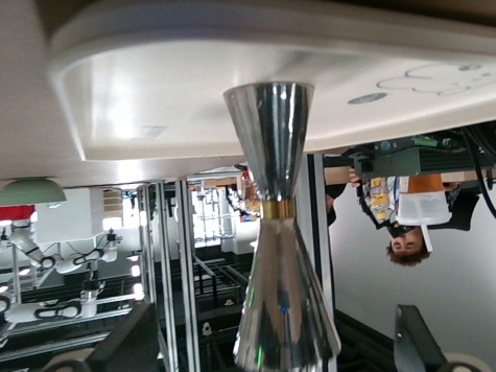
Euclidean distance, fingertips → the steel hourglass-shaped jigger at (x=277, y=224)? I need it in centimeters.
4 cm
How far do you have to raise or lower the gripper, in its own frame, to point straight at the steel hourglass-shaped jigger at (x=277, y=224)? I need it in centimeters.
up 4 cm
